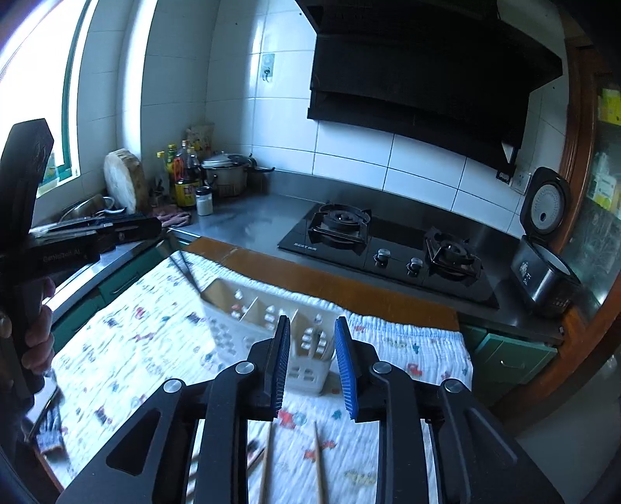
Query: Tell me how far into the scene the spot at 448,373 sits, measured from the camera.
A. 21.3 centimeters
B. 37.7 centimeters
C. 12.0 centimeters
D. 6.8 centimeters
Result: B
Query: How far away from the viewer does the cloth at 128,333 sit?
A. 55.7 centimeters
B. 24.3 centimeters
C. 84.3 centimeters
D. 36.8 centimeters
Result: D
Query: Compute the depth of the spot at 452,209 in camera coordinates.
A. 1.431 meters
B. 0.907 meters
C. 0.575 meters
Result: B
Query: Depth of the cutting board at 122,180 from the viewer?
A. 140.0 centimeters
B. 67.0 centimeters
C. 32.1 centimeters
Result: B
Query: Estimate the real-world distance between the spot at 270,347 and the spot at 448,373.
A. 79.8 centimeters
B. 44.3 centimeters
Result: B
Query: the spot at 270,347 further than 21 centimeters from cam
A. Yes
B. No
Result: B
